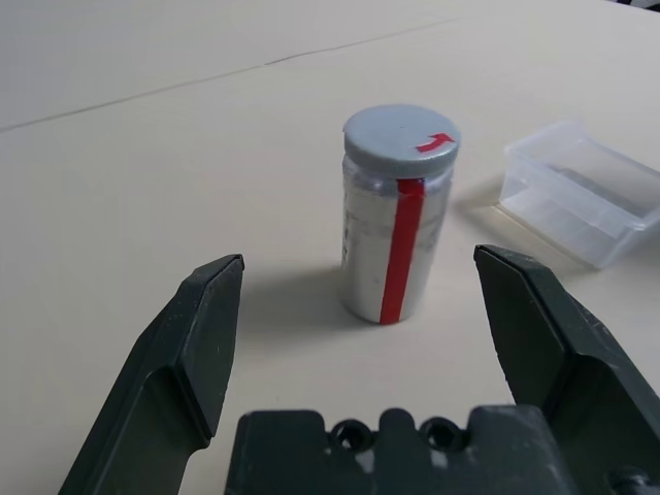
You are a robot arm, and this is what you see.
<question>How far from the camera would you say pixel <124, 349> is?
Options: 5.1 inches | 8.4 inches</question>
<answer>8.4 inches</answer>
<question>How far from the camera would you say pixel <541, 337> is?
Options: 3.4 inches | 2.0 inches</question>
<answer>3.4 inches</answer>
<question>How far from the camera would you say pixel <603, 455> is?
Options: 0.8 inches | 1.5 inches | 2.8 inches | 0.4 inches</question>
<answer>2.8 inches</answer>
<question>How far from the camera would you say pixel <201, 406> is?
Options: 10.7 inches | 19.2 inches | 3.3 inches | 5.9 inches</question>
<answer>3.3 inches</answer>
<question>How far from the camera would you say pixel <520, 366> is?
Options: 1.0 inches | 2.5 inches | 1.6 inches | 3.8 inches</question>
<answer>3.8 inches</answer>
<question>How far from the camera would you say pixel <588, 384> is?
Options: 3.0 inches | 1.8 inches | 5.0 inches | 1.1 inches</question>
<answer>3.0 inches</answer>
